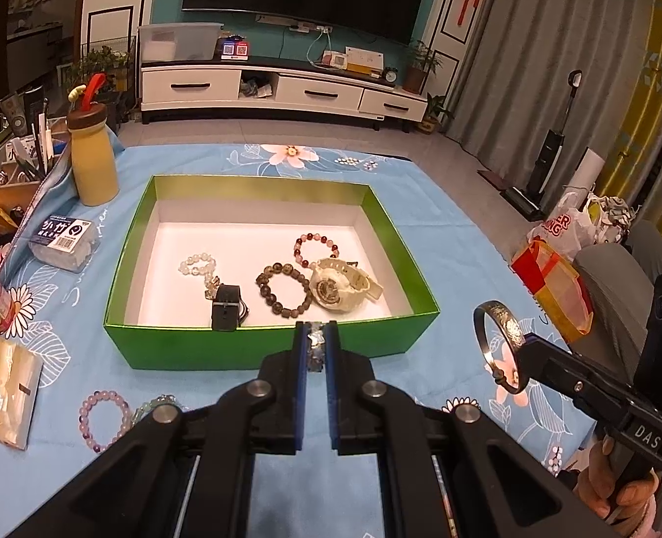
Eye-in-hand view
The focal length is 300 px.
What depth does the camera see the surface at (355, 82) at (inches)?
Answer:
about 68.6 inches
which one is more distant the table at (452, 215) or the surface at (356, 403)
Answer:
the table at (452, 215)
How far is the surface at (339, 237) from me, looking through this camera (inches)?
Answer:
about 16.1 inches
